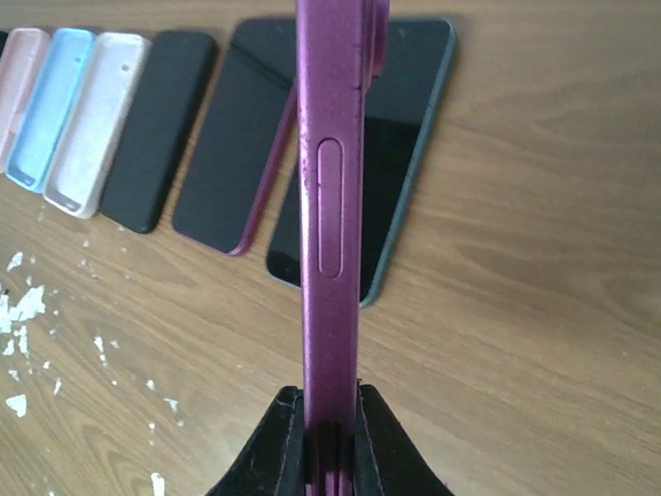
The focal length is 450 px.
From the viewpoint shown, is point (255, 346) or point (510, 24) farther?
point (255, 346)

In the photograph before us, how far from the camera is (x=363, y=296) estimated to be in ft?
0.699

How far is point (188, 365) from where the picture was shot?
0.900 feet

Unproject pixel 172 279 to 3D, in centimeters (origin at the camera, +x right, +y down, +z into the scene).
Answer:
(-10.5, 2.1, 29.6)

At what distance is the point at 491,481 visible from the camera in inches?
7.01

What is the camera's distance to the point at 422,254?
21.0 cm

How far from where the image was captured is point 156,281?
11.95 inches

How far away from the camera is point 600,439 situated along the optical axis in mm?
163

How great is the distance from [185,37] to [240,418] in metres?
0.261

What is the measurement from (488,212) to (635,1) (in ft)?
0.333

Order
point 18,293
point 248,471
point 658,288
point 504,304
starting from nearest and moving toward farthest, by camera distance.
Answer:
point 248,471, point 658,288, point 504,304, point 18,293

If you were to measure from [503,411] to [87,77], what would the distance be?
41.4 centimetres

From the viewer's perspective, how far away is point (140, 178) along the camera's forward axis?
0.321m

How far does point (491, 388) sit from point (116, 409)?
24.9 centimetres

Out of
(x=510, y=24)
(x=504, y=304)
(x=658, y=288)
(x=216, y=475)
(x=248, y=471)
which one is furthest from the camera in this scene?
(x=216, y=475)

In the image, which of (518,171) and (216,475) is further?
(216,475)

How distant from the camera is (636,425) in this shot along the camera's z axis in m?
0.158

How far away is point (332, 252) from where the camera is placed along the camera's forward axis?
0.063m

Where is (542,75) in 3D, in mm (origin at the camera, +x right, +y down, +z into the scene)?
(93, -76, 197)

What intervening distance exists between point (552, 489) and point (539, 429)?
2.1 cm

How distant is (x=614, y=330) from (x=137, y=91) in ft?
1.129

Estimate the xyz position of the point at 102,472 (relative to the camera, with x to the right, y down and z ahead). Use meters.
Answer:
(-0.155, 0.153, 0.298)

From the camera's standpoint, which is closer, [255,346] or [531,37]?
[531,37]
